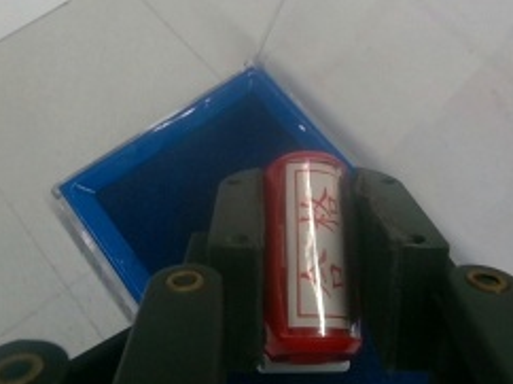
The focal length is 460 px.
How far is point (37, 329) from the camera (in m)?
0.147
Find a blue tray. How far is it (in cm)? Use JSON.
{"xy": [140, 196], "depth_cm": 15.0}
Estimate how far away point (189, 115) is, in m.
0.160
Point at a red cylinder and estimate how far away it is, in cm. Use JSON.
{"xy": [308, 315], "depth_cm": 8.8}
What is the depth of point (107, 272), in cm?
15.5
